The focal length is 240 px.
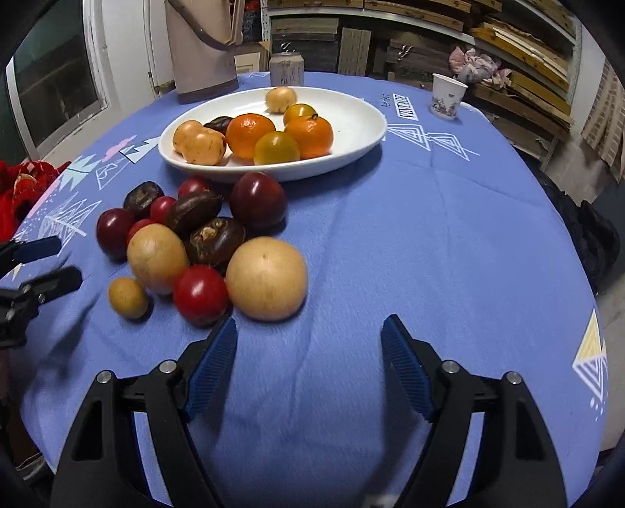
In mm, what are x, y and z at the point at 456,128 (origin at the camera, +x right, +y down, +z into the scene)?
(268, -234, 327)

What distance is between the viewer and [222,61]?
0.372 m

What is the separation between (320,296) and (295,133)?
0.142m

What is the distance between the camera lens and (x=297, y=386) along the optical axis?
106 mm

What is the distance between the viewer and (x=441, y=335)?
4.70 inches

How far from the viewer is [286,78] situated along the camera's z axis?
0.350 metres

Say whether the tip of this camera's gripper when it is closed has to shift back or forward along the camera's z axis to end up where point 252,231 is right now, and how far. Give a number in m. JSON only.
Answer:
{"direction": "forward", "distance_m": 0.037}

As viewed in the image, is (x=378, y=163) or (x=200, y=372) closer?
(x=200, y=372)

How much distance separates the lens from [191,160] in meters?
0.185

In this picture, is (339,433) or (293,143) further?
(293,143)

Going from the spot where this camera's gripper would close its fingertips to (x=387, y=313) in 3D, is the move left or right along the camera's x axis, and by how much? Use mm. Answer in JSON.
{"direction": "right", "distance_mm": 44}

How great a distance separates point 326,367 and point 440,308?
0.078 m

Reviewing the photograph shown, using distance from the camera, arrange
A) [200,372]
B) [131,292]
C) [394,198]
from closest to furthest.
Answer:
[200,372], [131,292], [394,198]

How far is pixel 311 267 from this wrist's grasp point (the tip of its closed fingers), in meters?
0.036

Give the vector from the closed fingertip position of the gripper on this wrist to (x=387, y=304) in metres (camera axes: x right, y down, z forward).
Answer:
(0.045, -0.009, 0.004)

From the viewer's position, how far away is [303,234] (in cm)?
16.7

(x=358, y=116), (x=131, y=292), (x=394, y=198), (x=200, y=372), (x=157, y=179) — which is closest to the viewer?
(x=200, y=372)

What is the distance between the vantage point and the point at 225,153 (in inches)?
8.73

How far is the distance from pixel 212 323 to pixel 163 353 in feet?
0.121

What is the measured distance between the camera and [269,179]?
15.1cm

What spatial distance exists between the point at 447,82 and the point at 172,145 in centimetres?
45.3

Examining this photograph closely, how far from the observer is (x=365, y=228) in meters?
0.171

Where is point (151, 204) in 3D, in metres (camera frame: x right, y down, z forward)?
(-0.127, -0.042, 0.161)

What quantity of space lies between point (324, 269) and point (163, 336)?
0.358 feet

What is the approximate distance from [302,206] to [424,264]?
0.333 feet

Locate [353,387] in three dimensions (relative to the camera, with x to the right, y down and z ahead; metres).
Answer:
(0.022, 0.064, 0.105)

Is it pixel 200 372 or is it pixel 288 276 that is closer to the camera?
pixel 200 372
